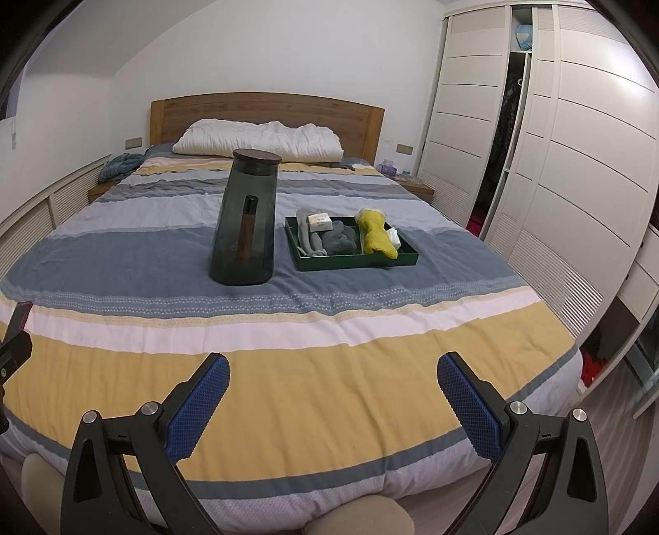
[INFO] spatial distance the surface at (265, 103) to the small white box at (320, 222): 56.5 inches
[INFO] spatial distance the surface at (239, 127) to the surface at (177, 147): 15.1 inches
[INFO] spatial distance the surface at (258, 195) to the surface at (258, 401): 12.2 inches
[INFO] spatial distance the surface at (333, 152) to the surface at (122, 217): 45.8 inches
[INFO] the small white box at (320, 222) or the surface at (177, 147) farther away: The surface at (177, 147)
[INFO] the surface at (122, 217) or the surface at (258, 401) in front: The surface at (258, 401)
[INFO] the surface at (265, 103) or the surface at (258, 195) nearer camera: The surface at (258, 195)
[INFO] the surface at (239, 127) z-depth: 50.0 inches
